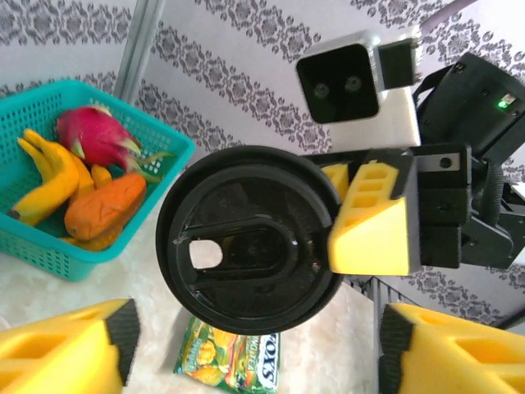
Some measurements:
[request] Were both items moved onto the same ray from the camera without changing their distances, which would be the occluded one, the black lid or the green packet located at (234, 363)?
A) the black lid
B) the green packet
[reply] B)
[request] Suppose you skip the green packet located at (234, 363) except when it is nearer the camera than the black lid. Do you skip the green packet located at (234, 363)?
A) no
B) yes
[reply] B)
